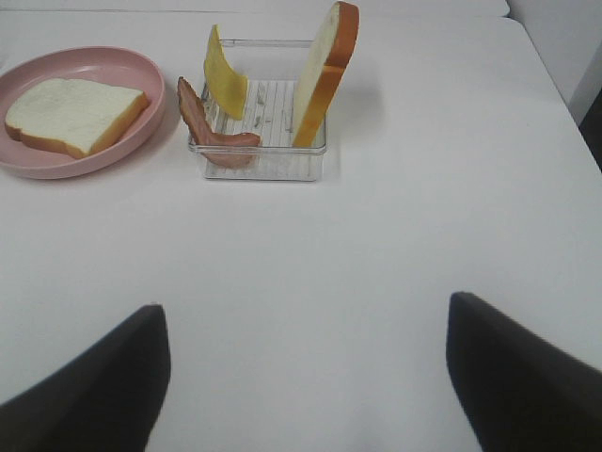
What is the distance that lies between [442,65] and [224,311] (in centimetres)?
41.9

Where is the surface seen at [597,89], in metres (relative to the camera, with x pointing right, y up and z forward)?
(0.326, 0.131, 0.523)

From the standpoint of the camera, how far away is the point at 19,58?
2.017 feet

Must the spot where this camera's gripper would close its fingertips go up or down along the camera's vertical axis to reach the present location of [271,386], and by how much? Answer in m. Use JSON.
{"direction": "down", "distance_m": 0.098}

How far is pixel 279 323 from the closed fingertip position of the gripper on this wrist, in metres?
0.26

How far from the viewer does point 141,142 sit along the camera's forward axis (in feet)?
1.63

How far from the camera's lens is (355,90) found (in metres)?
0.57

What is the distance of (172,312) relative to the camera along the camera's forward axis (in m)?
0.38

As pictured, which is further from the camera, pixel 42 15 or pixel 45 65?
pixel 42 15

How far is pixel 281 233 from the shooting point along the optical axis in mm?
434

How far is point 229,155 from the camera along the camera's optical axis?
455 mm

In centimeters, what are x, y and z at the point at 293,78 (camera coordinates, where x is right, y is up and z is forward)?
(-1.0, 16.1, 58.4)

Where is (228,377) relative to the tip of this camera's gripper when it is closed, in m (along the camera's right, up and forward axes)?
(-0.054, -0.093, 0.228)

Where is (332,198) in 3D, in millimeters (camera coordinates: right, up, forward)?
(31, 10, 460)

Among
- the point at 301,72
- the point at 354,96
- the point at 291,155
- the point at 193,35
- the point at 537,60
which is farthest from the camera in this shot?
the point at 193,35

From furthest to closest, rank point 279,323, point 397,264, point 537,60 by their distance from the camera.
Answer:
1. point 537,60
2. point 397,264
3. point 279,323

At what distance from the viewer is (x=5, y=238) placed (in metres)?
0.43

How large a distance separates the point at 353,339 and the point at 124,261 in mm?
209

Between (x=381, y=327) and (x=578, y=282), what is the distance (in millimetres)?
172

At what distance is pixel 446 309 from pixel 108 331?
269mm

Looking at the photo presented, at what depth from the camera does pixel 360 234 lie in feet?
1.42

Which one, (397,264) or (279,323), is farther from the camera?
(397,264)

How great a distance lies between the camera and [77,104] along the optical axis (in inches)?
20.31

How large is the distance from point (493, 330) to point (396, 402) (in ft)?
0.87

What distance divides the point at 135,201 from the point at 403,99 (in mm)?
321

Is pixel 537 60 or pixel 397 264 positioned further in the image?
pixel 537 60

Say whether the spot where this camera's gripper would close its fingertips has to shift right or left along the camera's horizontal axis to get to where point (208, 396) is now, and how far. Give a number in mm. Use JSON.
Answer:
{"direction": "left", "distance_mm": 67}
